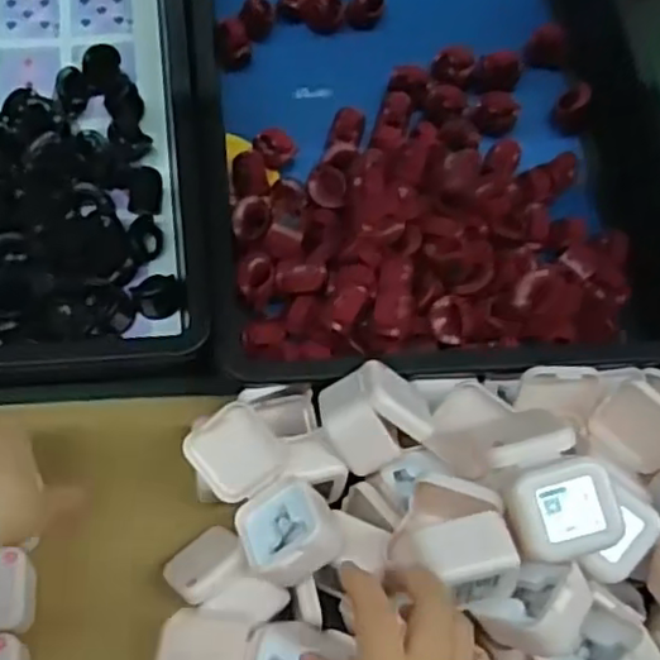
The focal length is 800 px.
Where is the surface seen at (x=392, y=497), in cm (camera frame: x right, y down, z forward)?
(4.2, 11.7, 54.4)

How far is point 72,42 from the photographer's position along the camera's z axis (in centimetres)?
73.6

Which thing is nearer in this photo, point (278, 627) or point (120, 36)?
point (278, 627)

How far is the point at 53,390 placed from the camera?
0.569m

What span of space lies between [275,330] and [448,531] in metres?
0.231

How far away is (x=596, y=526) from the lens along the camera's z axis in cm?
44.6

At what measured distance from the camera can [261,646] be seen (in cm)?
46.8

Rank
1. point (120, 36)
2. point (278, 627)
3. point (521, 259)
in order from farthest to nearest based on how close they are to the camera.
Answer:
point (120, 36) → point (521, 259) → point (278, 627)

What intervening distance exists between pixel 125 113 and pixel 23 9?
16.0 cm

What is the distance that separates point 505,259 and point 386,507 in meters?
0.226

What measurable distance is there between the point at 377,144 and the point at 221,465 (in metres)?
0.341

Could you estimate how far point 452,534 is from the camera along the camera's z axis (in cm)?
45.1

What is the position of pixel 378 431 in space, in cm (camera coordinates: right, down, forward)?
(2.9, 6.7, 51.0)

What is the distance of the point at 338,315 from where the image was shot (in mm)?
592

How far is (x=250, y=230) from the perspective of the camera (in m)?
0.628

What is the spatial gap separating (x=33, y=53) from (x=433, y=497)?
1.749ft

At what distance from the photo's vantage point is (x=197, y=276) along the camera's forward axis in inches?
22.56

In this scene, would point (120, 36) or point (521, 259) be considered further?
point (120, 36)

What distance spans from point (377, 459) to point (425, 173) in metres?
0.256

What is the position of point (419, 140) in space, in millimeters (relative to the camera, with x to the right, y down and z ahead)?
(69, -150, 702)

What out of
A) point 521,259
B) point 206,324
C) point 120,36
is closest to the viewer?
point 206,324

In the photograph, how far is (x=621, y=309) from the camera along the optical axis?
680 millimetres

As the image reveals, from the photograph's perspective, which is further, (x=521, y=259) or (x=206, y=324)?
(x=521, y=259)
